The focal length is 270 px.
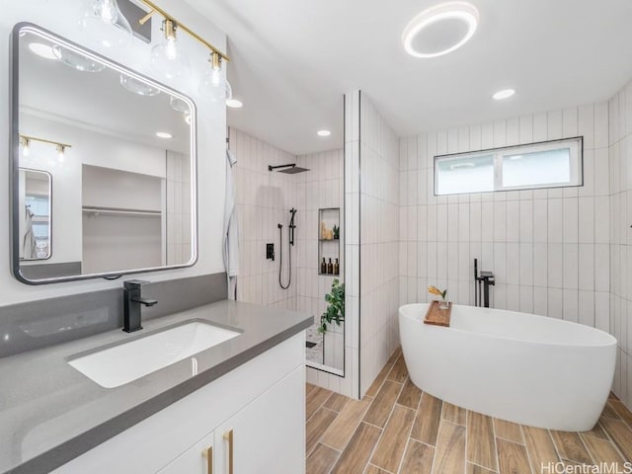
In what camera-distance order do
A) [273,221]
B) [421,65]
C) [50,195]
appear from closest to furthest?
[50,195] < [421,65] < [273,221]

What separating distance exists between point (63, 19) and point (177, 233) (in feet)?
2.89

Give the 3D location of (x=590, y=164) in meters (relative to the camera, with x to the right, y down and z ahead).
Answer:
(2.46, -0.65, 2.43)

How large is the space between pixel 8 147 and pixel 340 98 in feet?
6.92

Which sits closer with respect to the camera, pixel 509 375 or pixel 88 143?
pixel 88 143

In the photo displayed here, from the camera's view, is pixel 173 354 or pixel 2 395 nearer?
pixel 2 395

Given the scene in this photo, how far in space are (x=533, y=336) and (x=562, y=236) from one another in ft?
3.18

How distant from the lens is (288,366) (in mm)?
1146

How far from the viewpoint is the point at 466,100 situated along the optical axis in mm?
2354

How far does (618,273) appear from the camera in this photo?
2.20 metres

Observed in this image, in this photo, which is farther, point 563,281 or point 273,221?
point 273,221

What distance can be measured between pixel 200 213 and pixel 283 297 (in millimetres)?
2419

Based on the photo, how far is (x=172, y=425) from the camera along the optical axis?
70cm

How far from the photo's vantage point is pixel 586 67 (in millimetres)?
1879

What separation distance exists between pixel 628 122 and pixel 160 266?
335 centimetres

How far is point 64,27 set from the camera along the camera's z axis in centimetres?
98

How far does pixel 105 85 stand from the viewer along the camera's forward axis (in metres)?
1.10

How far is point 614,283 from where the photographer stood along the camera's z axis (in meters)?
2.27

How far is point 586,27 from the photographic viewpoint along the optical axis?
151 cm

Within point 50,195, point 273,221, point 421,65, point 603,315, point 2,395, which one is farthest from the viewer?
point 273,221

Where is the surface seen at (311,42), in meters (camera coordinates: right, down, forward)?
(-0.03, -1.19, 1.65)

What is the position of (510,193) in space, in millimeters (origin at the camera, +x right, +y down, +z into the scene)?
(1963, -445, 2730)

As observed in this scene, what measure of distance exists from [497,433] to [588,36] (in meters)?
2.52
